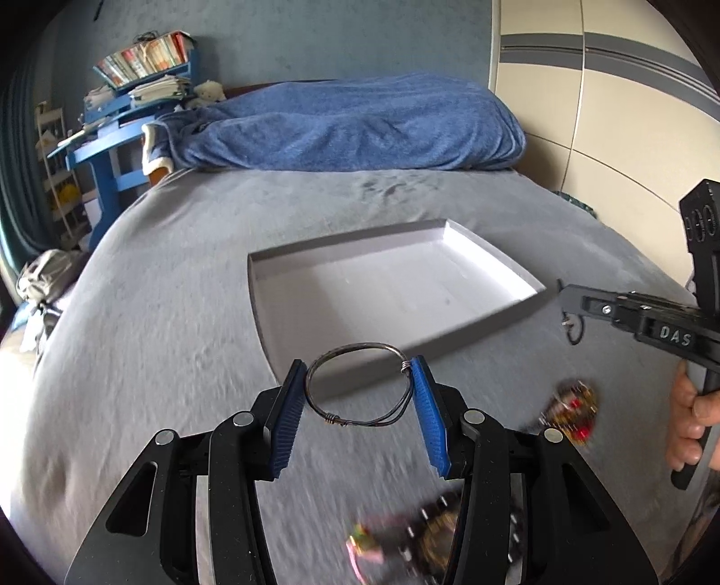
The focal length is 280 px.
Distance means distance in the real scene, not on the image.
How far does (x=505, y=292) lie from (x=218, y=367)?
1.058 feet

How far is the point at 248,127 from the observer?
728mm

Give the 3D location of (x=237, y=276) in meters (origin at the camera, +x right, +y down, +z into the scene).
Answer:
(-0.154, -0.027, 0.323)

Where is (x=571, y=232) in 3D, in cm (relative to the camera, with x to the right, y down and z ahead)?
(49.2, -15.2, 49.5)

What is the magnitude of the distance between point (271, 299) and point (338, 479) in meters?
0.195

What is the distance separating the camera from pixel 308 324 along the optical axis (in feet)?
0.855

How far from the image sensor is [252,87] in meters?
1.126

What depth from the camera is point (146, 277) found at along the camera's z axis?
309 millimetres

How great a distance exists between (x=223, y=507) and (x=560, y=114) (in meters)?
1.808

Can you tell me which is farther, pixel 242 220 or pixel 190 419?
pixel 242 220

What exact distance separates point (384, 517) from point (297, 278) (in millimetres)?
261

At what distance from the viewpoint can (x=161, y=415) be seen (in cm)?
17.0

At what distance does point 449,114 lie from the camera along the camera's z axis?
0.792m

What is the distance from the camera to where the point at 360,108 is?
837mm

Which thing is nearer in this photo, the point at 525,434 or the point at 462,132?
the point at 525,434

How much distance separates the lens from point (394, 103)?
0.838 meters

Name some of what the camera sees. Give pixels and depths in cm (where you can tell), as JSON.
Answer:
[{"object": "thin wire bangle", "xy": [355, 345]}, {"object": "blue blanket", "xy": [351, 126], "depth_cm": 77.0}, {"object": "pink cord", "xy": [353, 557]}, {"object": "grey bed cover", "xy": [158, 314], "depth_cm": 25.8}, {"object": "blue desk", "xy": [112, 139]}, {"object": "shallow grey tray", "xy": [449, 333], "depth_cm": 20.7}]

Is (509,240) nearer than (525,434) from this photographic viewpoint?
No
